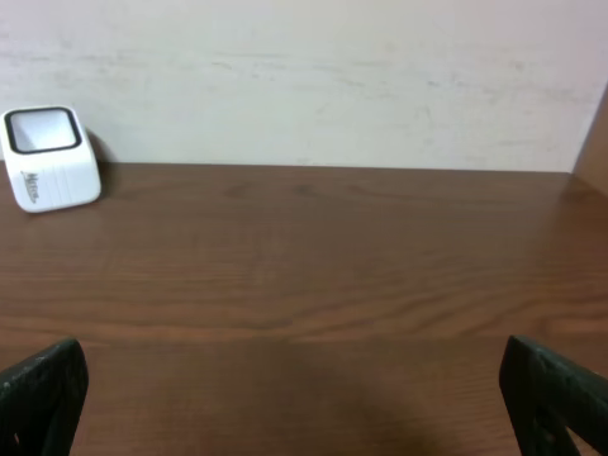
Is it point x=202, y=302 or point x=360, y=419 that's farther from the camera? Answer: Point x=202, y=302.
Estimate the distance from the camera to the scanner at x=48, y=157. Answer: 43.2 cm.
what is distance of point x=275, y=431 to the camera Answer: 25.3 cm.
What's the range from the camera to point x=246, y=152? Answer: 60.0 cm.
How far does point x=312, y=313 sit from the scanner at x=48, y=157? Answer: 33.0 cm.
